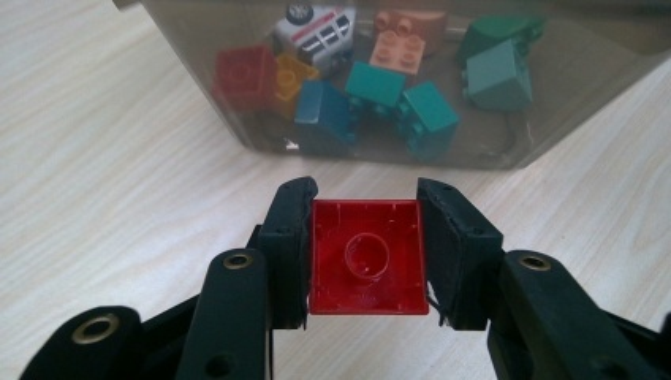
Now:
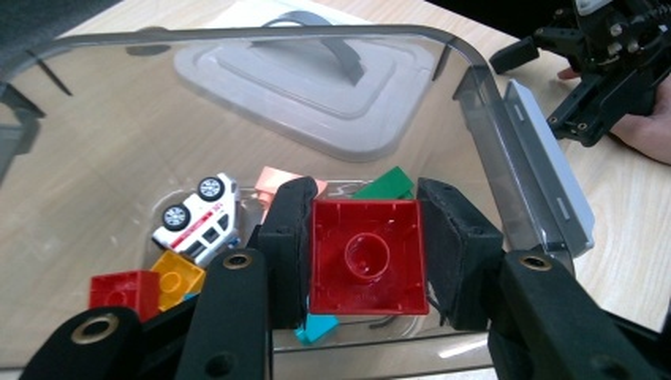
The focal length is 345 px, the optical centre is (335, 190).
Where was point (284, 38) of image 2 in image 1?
out of view
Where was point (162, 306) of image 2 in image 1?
[278, 94]
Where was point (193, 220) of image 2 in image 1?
[315, 18]
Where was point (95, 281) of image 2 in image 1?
[221, 55]
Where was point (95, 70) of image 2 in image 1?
out of view
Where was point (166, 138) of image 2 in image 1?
out of view
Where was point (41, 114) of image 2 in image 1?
out of view
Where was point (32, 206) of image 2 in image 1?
out of view
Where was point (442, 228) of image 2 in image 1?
on the gripper
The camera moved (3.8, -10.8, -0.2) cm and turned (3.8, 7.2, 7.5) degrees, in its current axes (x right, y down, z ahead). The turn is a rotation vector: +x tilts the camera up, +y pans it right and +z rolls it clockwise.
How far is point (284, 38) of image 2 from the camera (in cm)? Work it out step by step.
Same point in image 1: out of view, so can't triangulate
Estimated depth ≈ 17.9 cm
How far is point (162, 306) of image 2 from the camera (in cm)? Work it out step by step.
Same point in image 1: (278, 94)
Lens distortion: small
Corrected for the turn = (278, 94) rotated by (-3.8, -7.2, -7.5) degrees = (223, 127)
Shift in y = 127 - 306 = -179 px
Pixels from centre = 127 - 190 = -63 px
Depth = (focal length * move down - pixels from centre * move ahead) / shift = (345 * (-10.8) - (-63) * (-0.2)) / (-179) = (-3726 - 12.6) / (-179) = -3738.6 / (-179) = 20.9 cm
